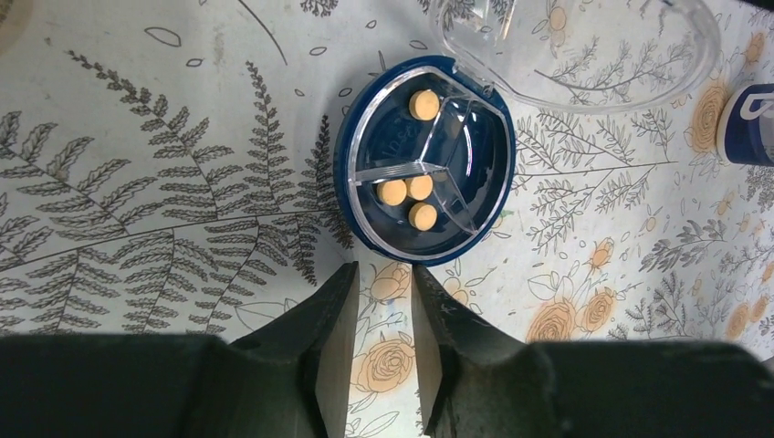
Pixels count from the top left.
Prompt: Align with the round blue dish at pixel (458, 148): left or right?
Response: Right.

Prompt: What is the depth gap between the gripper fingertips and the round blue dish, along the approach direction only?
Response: Approx. 3.2 cm.

